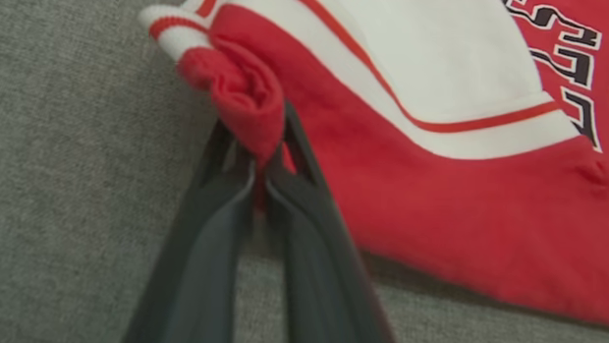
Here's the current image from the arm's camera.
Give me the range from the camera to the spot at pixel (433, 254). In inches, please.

around 6.0 in

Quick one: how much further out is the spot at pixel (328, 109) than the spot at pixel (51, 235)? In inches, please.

around 0.9 in

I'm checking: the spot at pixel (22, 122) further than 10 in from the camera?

no

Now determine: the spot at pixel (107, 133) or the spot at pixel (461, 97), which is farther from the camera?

the spot at pixel (461, 97)

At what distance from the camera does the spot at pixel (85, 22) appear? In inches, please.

around 4.9 in

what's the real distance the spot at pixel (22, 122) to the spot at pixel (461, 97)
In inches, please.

around 5.4 in

